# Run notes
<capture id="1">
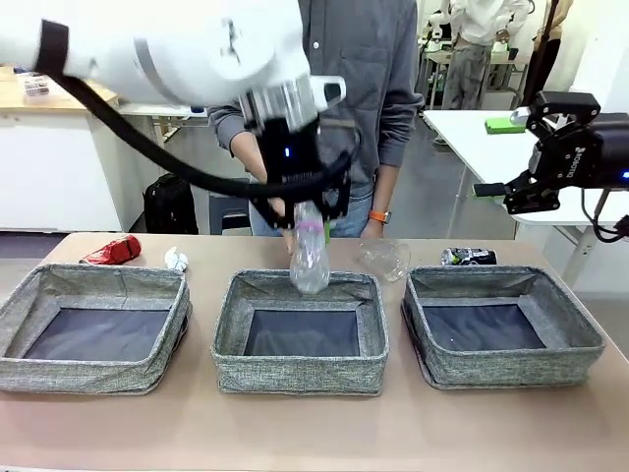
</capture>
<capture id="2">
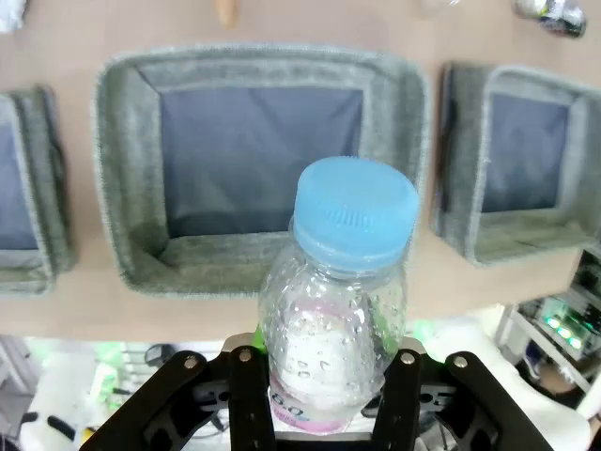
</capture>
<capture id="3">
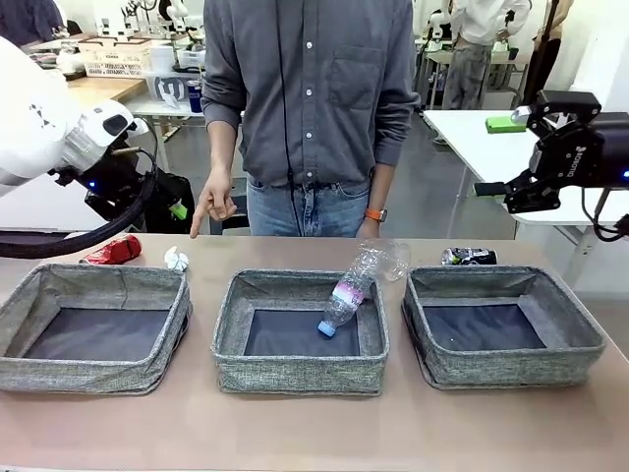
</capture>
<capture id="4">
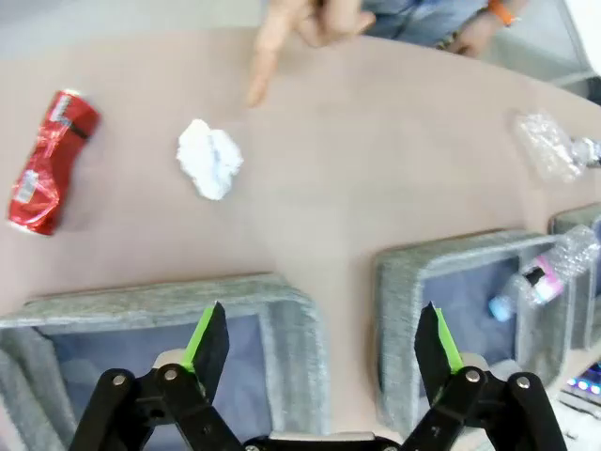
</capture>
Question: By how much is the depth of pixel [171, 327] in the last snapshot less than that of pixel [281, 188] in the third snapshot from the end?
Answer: 6.3cm

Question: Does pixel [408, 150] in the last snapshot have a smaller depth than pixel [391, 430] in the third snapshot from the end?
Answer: no

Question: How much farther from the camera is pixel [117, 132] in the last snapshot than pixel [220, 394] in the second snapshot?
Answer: 17.8cm

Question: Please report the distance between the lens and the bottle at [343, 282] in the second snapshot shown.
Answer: 8.7cm

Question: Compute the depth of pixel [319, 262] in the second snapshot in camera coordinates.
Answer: 8.6cm

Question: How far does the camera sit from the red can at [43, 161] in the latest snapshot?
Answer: 21.9cm

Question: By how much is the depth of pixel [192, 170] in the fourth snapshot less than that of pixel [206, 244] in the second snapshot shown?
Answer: 8.7cm

